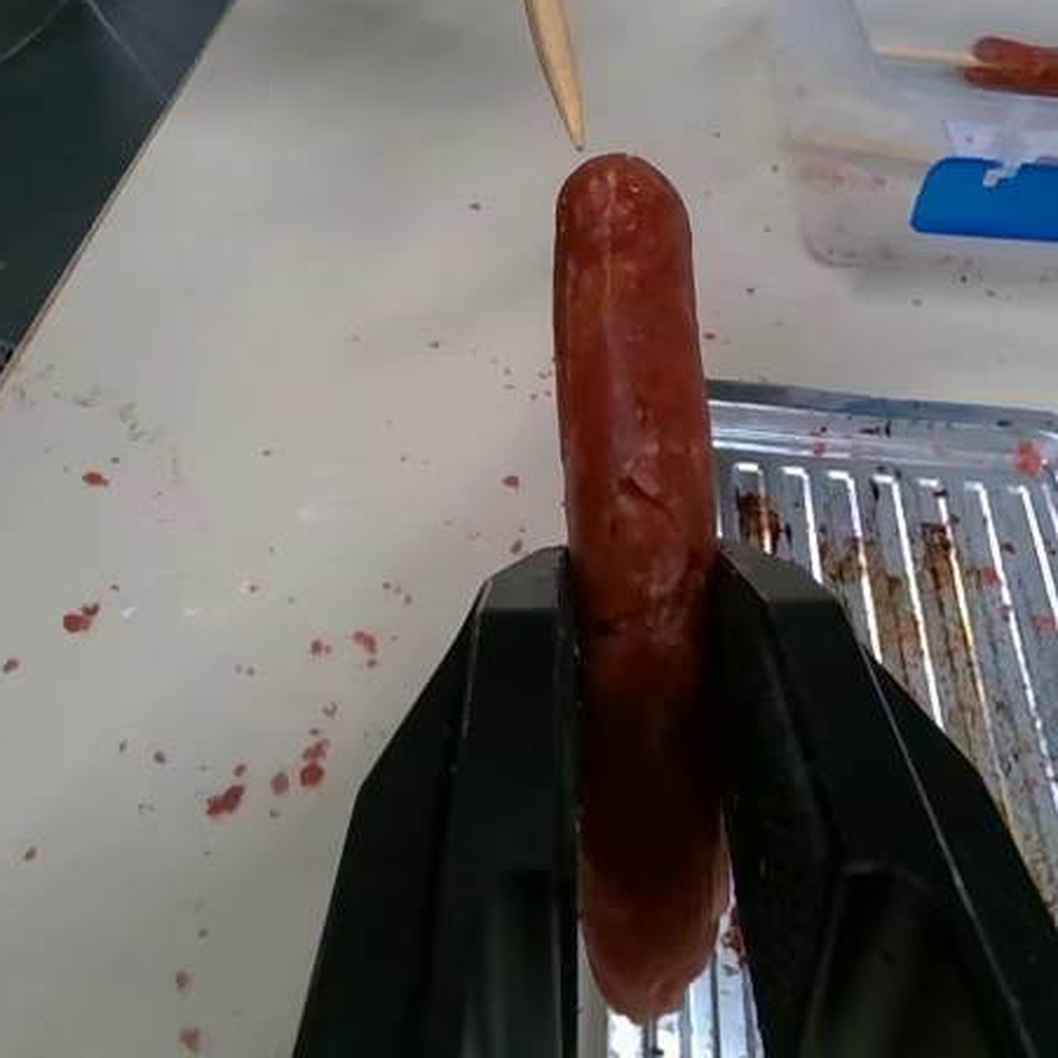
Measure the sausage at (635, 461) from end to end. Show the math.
True size ≈ 9.2 cm
Edge pixels: (622, 155), (661, 1013)
Size in pixels = √((661 - 622)² + (1013 - 155)²) = 859 px
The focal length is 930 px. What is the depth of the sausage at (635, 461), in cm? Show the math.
Depth = focal length · true size / size in pixels = 930 · 9.2 / 859 = 10.0 cm
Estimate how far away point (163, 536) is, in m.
0.211
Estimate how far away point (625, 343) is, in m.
0.095
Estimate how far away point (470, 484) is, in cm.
22.9
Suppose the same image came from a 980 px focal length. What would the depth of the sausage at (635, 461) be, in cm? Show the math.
Depth = focal length · true size / size in pixels = 980 · 9.2 / 859 = 10.5 cm
